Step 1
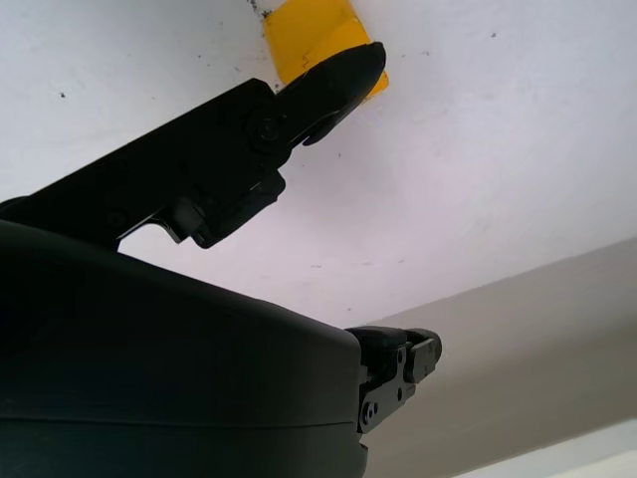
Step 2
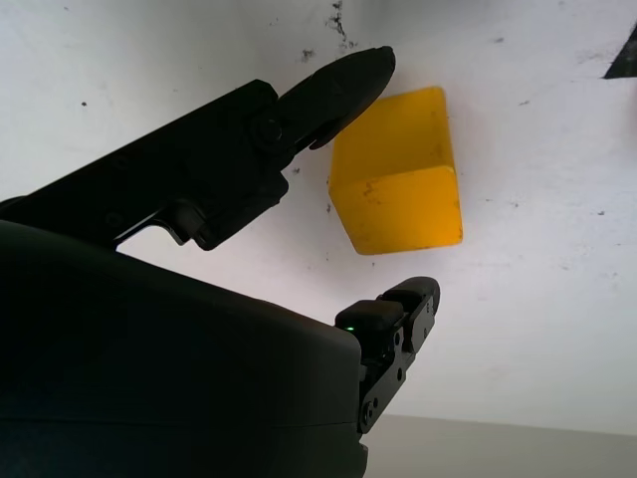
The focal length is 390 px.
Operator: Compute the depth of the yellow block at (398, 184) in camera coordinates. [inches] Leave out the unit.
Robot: 5.6
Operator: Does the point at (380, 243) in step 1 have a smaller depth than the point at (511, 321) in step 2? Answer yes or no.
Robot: No
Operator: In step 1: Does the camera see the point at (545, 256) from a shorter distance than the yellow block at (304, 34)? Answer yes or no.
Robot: No
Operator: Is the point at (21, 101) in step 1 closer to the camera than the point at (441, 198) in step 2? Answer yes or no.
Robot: No
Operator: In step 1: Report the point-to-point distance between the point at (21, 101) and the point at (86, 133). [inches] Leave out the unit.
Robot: 1.4
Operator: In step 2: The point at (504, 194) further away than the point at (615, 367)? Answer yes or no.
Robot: No
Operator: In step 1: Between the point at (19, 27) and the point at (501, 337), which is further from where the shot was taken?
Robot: point at (501, 337)
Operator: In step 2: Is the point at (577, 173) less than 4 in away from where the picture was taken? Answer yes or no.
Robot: No
